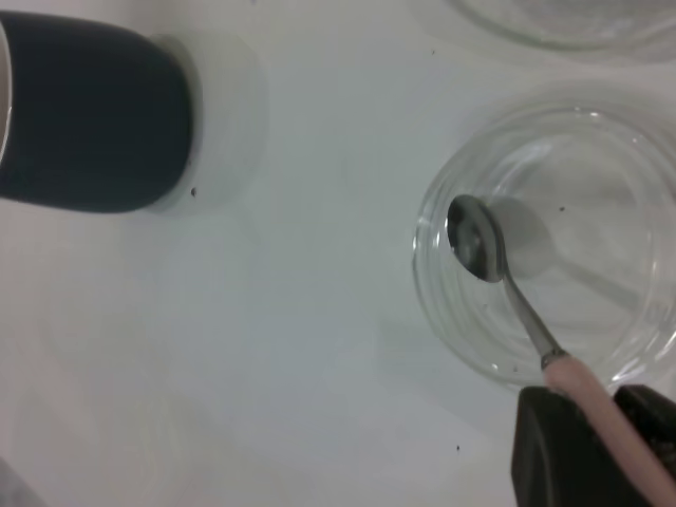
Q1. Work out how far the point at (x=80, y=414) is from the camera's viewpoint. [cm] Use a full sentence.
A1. In camera coordinates, the point at (x=80, y=414) has a depth of 42.6 cm.

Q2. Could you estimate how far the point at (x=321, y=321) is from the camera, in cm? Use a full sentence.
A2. The camera is separated from the point at (x=321, y=321) by 27.6 cm.

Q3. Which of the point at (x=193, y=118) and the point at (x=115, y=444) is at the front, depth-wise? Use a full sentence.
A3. Looking at the point at (x=193, y=118) and the point at (x=115, y=444), what sits nearer the lens is the point at (x=193, y=118).

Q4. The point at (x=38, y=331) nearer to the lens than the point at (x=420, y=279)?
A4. Nope.

